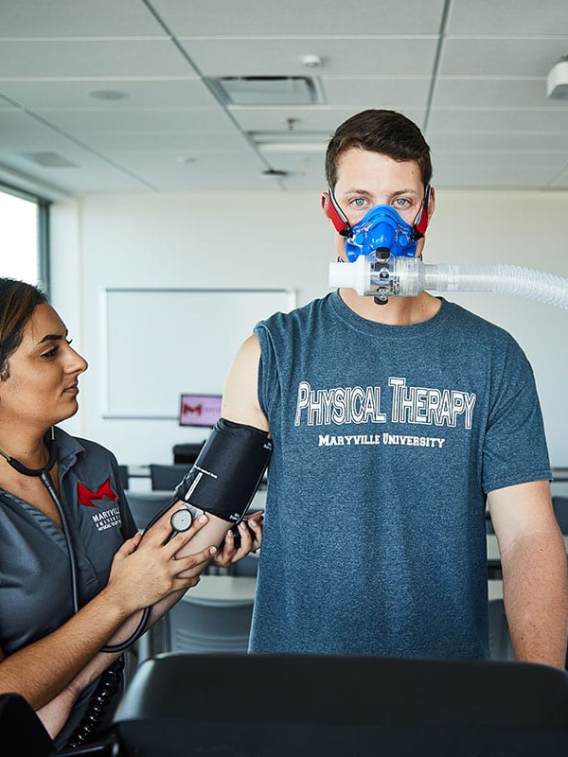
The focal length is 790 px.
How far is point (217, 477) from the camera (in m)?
1.198
